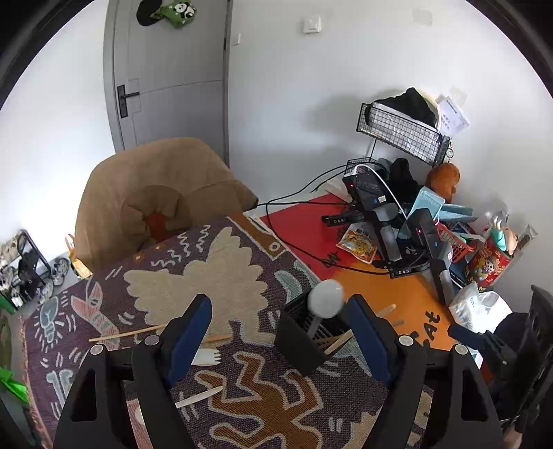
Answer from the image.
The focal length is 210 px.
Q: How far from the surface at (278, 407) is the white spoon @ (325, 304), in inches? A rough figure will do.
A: 7 inches.
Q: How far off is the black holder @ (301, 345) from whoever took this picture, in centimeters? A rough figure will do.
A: 21 centimeters.
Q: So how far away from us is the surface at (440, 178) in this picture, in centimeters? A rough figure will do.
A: 43 centimeters.
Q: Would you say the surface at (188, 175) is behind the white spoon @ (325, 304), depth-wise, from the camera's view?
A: Yes.
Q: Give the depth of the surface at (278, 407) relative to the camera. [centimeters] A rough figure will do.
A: 22 centimeters.
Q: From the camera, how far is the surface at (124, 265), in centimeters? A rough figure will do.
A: 37 centimeters.
